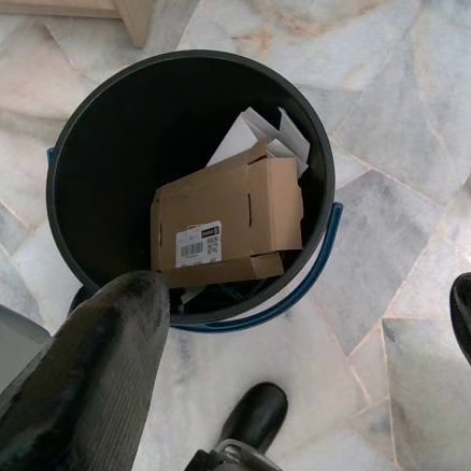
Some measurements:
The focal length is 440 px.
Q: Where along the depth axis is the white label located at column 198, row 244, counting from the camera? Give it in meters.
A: 0.562 meters
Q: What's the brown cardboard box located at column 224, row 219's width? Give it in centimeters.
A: 14.4 centimeters
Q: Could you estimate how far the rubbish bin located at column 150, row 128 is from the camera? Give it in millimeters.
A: 523 millimeters
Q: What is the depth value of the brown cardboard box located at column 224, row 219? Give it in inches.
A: 20.6 inches
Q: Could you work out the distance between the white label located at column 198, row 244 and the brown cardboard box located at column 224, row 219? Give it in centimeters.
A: 5.9 centimeters
